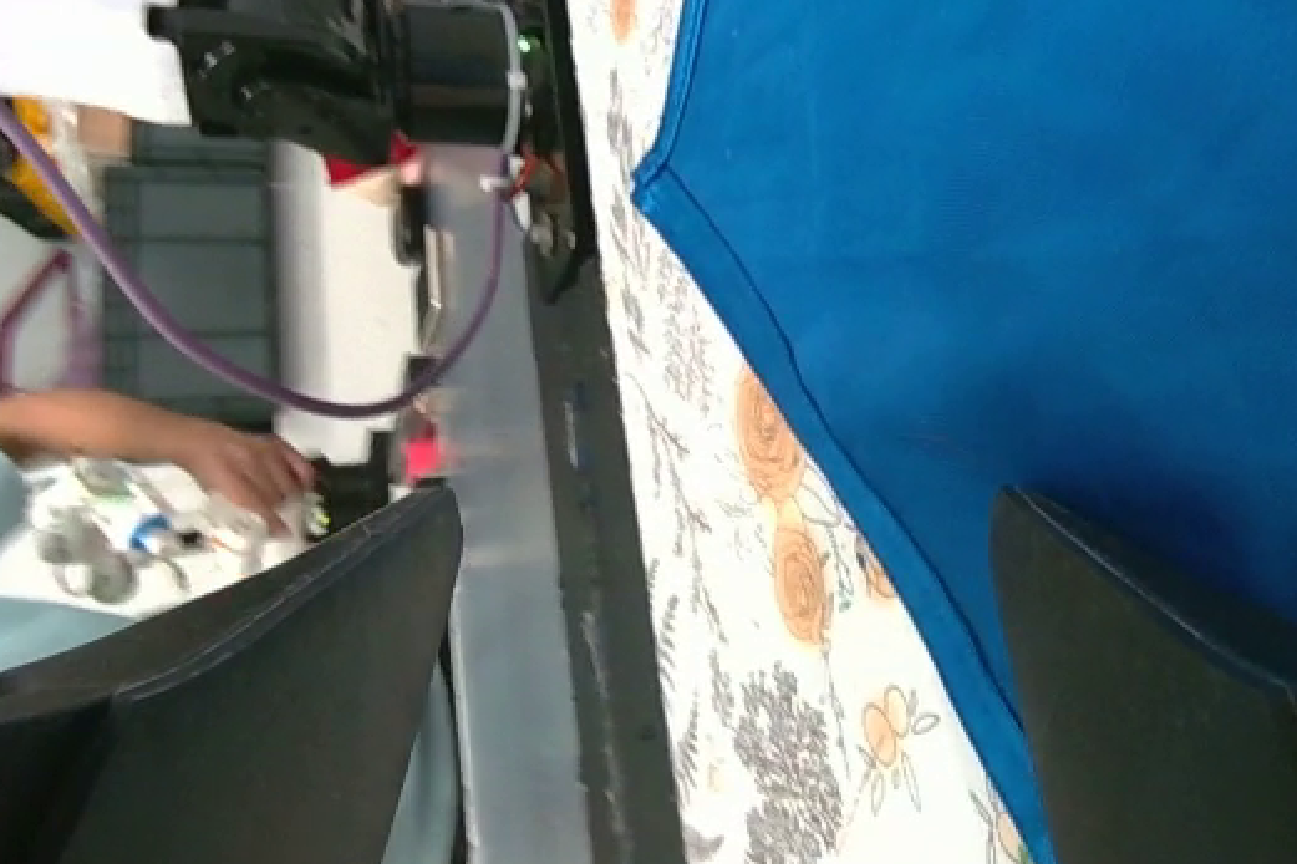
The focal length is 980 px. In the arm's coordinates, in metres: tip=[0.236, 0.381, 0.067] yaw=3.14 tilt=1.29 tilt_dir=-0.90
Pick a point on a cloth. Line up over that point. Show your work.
Cloth: at (1086, 173)
Spot straight below the gripper: (967, 494)
Gap right in the picture ≈ 0.028 m
Gap up in the picture ≈ 0.050 m
Picture right, in the arm's axes = (cos(yaw), sin(yaw)) = (cos(3.14), sin(3.14)) = (-1.000, 0.002)
Picture up, in the arm's axes = (-sin(yaw), cos(yaw)) = (-0.002, -1.000)
Move = gap right · picture right + gap up · picture up = 0.028 · (-1.000, 0.002) + 0.050 · (-0.002, -1.000) = (-0.028, -0.050) m
Goal = tip + move = (0.236, 0.381) + (-0.028, -0.050) = (0.208, 0.331) m
Length of the move = √((-0.028)² + (-0.050)²) = 0.057 m
Lined up before the move (within 0.02 m)? 0.057 ≥ 0.02, so no
